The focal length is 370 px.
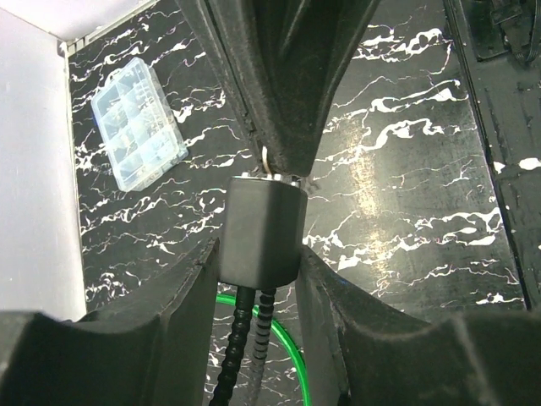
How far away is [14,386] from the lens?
0.031 meters

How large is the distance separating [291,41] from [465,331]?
0.292 feet

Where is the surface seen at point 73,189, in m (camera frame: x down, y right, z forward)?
(-0.027, -0.404, 0.737)

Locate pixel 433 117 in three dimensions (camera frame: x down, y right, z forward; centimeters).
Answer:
(-10.3, 19.8, 44.9)

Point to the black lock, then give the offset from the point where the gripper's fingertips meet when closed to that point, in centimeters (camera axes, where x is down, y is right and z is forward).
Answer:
[261, 228], offset (-1.2, 0.4, -4.9)

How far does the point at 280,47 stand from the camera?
0.329ft

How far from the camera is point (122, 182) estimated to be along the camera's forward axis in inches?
24.18

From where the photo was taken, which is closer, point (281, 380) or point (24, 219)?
point (281, 380)

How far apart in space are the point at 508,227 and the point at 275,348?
32.8 cm

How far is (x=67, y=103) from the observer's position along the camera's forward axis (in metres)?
0.772

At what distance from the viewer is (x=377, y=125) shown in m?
0.478

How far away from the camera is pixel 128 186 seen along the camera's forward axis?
0.611 meters

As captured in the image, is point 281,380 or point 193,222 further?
point 193,222

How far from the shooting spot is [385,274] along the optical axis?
1.503 feet

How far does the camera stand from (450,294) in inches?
16.69

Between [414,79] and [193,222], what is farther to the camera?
[193,222]

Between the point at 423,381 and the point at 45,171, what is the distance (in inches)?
32.17

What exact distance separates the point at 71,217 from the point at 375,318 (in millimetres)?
782
